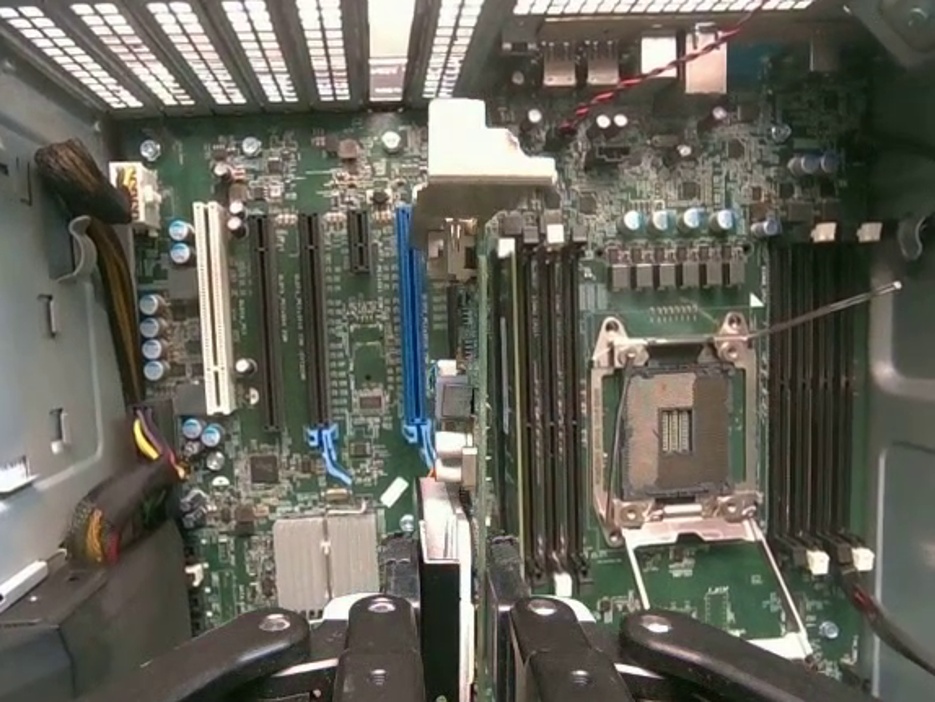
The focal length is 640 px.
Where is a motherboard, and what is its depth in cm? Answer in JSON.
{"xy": [701, 220], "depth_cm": 28.0}
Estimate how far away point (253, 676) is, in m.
0.093
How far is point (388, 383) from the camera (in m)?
0.279
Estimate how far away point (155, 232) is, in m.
0.265
